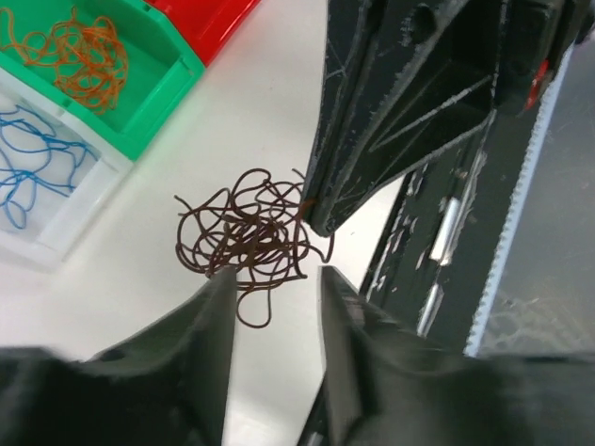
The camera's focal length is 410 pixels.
### From the tips of the fingers, how far forward along the approach axis is the red bin at (205,15)?
[a] 65.6 cm [b] 33.2 cm [c] 129.7 cm
[b] 33.2 cm

### I need to line up with the adjoining green plastic bin at (152,34). How far sideways?
[a] right: 12.0 cm [b] left: 12.0 cm
[b] left: 12.0 cm

### sideways move needed to align with the red bin at (205,15)?
[a] left: 7.2 cm [b] right: 7.2 cm
[a] left: 7.2 cm

### How far is it, along the gripper's heading, from the fingertips to the adjoining green plastic bin at (152,34)?
[a] 43.4 cm [b] 30.2 cm
[b] 30.2 cm

